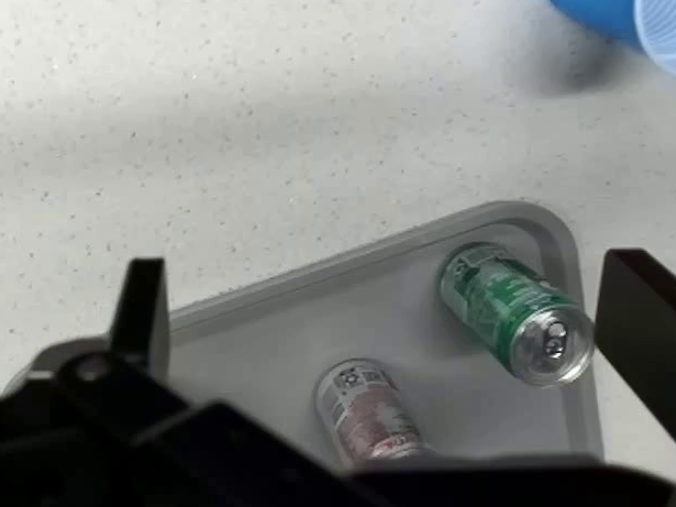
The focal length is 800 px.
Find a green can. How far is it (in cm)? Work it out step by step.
Pixel: (502, 302)
Edge pixels: (447, 263), (585, 370)
Size in pixels = sqrt((585 - 447)**2 + (370 - 263)**2) = 175 px
Real size ~ 10.9 cm
Distance from the camera = focal length * real size / size in pixels = 800 * 10.9 / 175 = 49.8 cm
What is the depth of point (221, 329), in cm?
54.0
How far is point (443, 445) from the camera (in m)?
0.60
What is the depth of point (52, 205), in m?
0.49
